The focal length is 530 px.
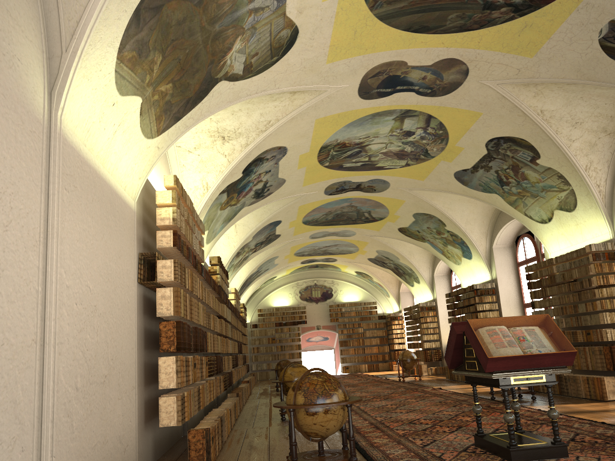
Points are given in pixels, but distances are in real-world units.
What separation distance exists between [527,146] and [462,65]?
3851 millimetres

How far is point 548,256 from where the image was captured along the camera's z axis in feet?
56.6

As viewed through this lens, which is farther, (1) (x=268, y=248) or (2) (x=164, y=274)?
(1) (x=268, y=248)

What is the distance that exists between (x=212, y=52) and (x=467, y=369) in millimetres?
6185

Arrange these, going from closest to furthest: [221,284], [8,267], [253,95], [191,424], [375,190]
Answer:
[8,267] → [253,95] → [191,424] → [221,284] → [375,190]

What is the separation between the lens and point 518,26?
32.8 feet

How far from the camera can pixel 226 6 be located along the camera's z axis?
287 inches

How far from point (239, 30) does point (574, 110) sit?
862 cm

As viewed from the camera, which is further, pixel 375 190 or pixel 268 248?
pixel 268 248

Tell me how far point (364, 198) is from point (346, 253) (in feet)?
37.9

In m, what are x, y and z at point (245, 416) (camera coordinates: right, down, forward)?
(-1.78, 5.01, 15.22)

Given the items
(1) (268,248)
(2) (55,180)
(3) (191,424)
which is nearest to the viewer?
(2) (55,180)

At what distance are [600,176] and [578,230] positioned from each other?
2.00m

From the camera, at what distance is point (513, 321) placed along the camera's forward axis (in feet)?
25.5

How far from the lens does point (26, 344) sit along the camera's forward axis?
4574 mm

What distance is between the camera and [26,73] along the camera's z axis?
4878 mm

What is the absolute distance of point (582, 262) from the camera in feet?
45.7

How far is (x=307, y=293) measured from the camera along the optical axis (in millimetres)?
38437

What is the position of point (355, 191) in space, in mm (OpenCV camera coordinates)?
(1833, -1895, 20188)

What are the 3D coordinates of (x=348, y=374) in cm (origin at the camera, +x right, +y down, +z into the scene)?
(266, 866, 3445)

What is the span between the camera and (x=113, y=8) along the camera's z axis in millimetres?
5562

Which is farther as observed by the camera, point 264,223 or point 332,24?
point 264,223

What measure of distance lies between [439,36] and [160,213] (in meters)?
6.32
